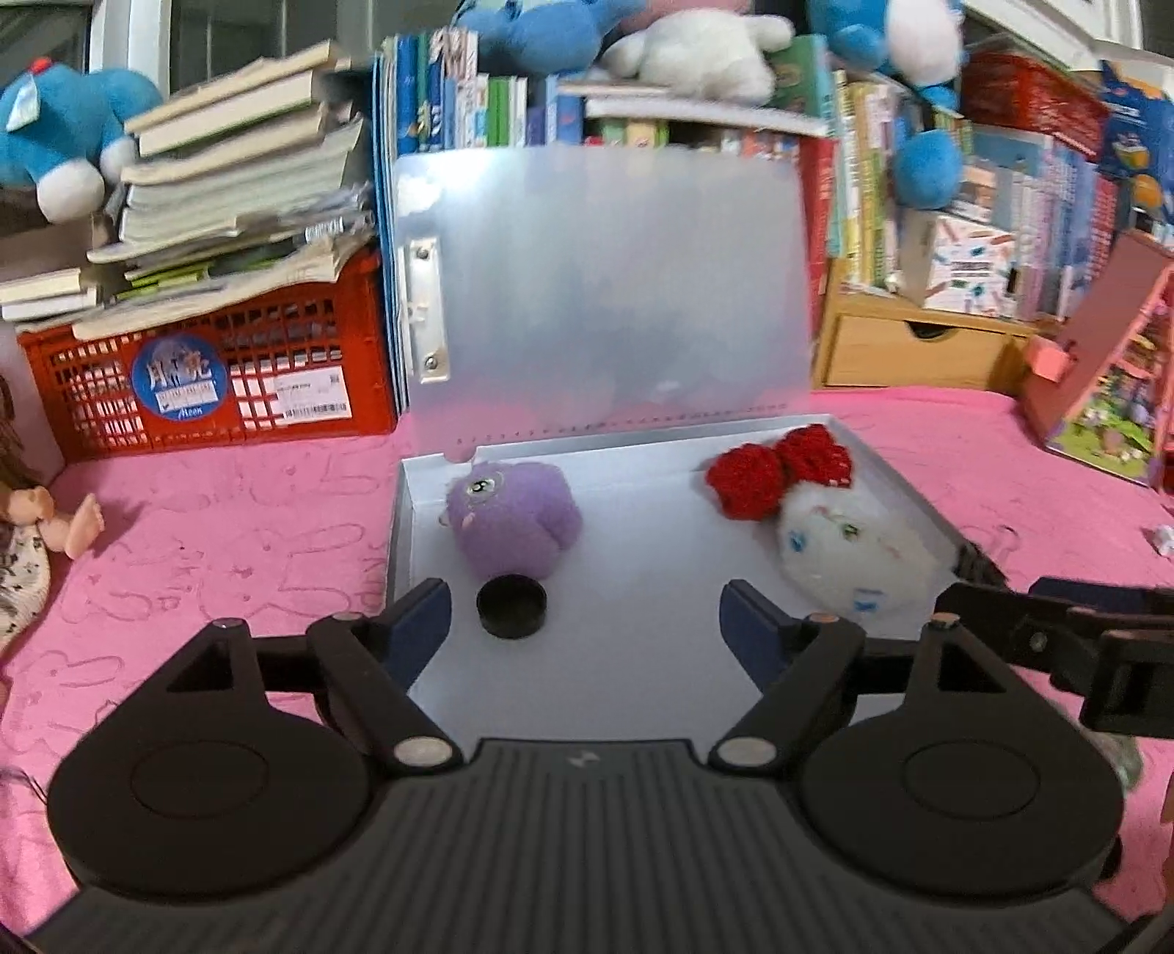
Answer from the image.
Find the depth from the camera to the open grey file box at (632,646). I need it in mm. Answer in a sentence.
The camera sees the open grey file box at (632,646) at a depth of 245 mm.

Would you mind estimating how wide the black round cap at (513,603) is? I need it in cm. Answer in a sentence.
To grasp the black round cap at (513,603), the gripper must open about 3.3 cm.

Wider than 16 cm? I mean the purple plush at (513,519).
no

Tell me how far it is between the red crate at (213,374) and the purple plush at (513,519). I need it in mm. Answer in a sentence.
Between the red crate at (213,374) and the purple plush at (513,519), the distance is 296 mm.

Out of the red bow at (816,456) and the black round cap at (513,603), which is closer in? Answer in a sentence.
From the camera's viewpoint, the closer of the red bow at (816,456) and the black round cap at (513,603) is the black round cap.

